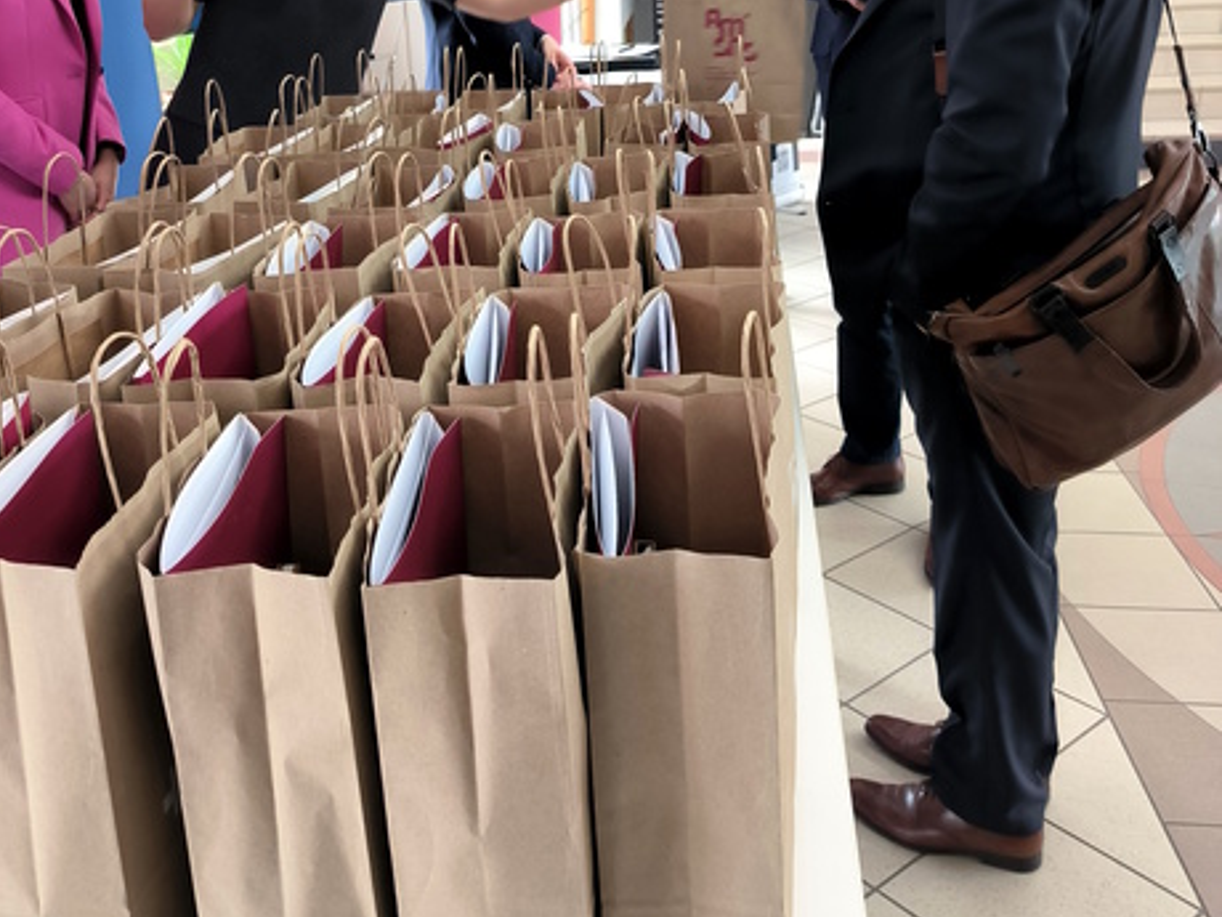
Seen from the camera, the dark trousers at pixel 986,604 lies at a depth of 2.20 m.
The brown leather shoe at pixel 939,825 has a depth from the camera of 2.37 m.
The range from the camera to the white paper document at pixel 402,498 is 1.35 m.
